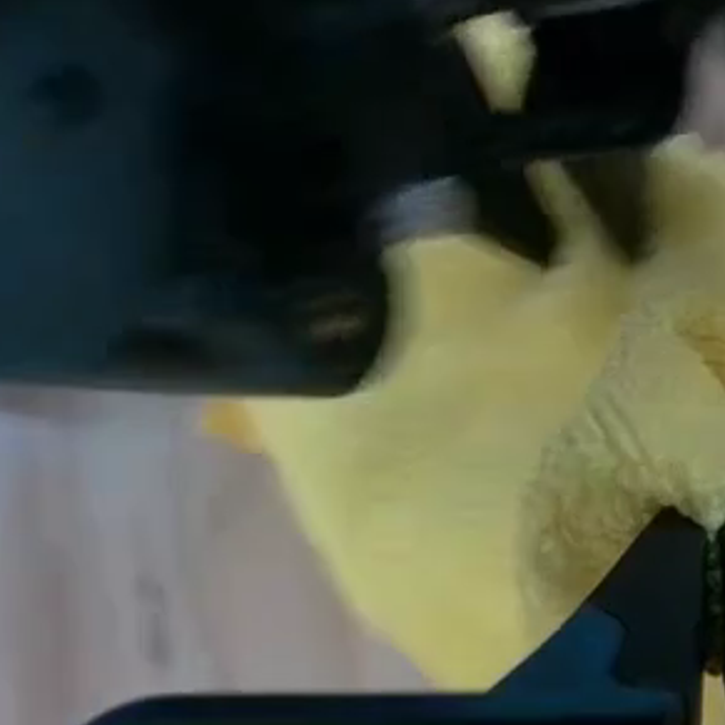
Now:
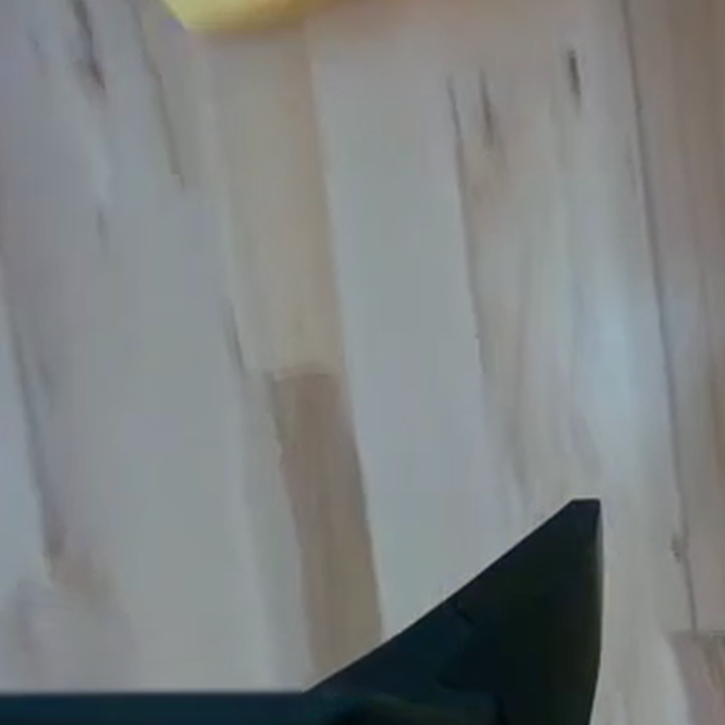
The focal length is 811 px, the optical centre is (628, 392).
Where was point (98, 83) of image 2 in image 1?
[164, 660]
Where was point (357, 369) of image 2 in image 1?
out of view
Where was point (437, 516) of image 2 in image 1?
out of view
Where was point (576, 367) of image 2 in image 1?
out of view
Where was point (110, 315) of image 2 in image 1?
out of view
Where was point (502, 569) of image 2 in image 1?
on the gripper
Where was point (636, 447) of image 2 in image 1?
out of view
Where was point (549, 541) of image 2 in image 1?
on the gripper
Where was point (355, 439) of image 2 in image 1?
out of view
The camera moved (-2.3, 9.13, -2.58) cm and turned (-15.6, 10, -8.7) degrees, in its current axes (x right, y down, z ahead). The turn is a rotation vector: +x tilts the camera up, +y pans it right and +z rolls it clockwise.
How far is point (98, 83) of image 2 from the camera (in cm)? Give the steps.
In image 1: (164, 660)
Lens distortion: too large to triangulate
Depth by eye: about 25.8 cm
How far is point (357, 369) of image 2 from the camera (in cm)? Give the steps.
In image 1: out of view, so can't triangulate
Depth by eye: about 24.4 cm
